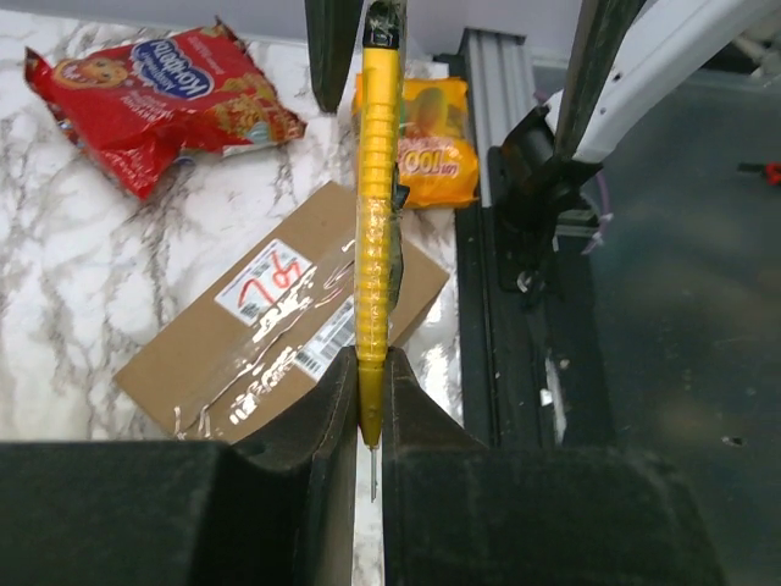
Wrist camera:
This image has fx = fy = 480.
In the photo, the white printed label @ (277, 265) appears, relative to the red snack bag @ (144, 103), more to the right.
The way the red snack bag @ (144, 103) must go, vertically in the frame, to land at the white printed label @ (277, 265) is down.
